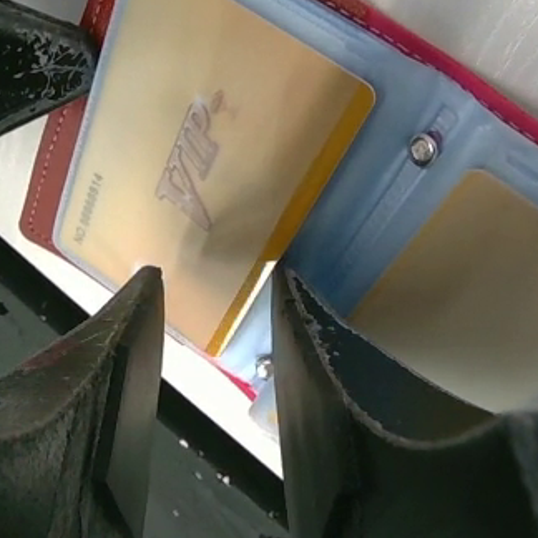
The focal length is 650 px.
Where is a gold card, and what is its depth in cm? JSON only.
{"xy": [221, 125], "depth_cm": 13.7}
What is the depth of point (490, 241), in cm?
11.8
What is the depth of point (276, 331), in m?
0.129
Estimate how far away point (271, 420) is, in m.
0.165
